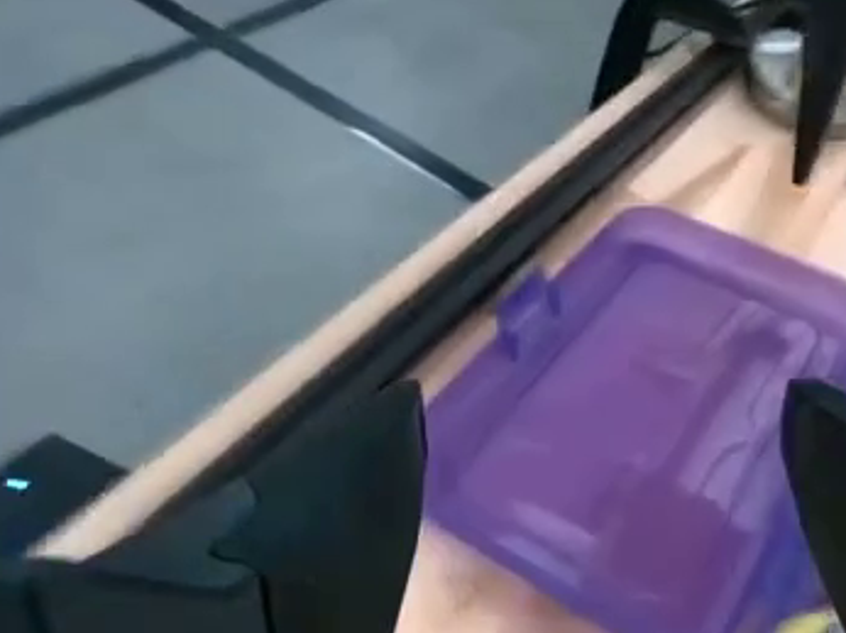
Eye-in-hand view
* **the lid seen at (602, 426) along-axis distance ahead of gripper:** 0.201 metres.
